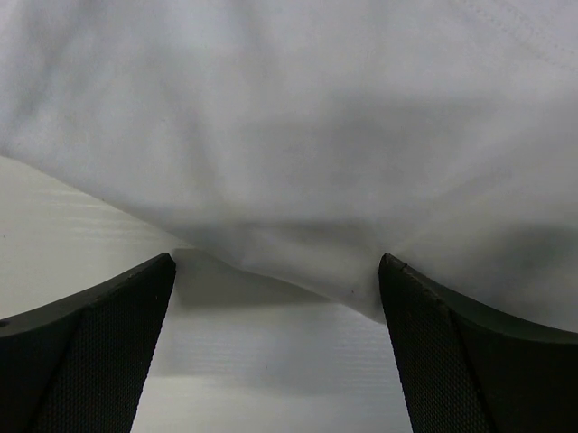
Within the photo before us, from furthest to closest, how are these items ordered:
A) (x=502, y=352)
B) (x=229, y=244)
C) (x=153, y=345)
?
1. (x=229, y=244)
2. (x=153, y=345)
3. (x=502, y=352)

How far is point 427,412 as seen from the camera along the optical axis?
3.76 inches

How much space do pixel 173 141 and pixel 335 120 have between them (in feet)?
0.214

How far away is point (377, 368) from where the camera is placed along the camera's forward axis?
17.0 centimetres

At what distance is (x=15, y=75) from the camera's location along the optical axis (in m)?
0.131

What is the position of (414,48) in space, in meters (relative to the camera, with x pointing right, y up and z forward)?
(0.050, 0.068, 0.140)

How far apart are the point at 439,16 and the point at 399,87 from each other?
0.100 feet

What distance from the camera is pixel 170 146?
141mm

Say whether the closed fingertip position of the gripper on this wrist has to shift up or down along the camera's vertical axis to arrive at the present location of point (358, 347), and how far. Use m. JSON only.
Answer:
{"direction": "down", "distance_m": 0.044}

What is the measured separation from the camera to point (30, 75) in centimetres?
13.2

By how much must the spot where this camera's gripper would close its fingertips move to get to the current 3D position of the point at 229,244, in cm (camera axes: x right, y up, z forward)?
(-1.9, 0.6, 0.2)

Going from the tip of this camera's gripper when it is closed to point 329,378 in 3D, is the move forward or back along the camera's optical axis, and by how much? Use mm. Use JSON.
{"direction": "forward", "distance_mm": 19}

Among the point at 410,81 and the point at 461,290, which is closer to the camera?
the point at 410,81

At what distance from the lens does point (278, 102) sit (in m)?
0.140

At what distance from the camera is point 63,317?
0.261 ft

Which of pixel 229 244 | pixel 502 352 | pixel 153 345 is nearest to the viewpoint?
pixel 502 352

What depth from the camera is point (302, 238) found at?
15.3cm

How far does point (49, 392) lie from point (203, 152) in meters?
0.096

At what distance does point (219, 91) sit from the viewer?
0.138m

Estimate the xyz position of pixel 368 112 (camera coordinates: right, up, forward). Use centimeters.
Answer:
(3.2, 4.4, 14.4)

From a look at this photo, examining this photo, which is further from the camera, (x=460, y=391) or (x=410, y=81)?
(x=410, y=81)

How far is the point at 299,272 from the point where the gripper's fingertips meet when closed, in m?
0.014

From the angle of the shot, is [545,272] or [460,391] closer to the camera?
[460,391]

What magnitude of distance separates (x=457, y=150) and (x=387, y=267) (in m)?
0.061

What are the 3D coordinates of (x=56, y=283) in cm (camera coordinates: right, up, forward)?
(-9.9, -2.7, 14.9)

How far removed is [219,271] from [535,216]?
143mm
